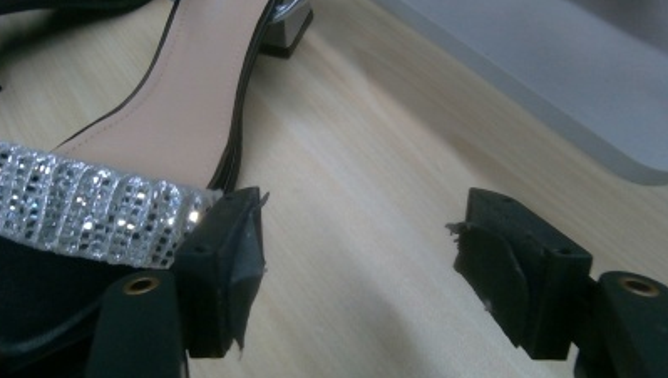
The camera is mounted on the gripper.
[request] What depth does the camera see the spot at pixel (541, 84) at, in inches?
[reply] 7.9 inches
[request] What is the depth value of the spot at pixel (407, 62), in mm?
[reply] 209 millimeters
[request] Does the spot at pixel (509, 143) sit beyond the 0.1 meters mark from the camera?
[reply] yes
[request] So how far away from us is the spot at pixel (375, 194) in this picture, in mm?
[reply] 167 millimeters
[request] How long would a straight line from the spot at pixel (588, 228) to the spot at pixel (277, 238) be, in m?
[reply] 0.136 meters
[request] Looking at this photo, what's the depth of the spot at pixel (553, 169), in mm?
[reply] 175 millimeters
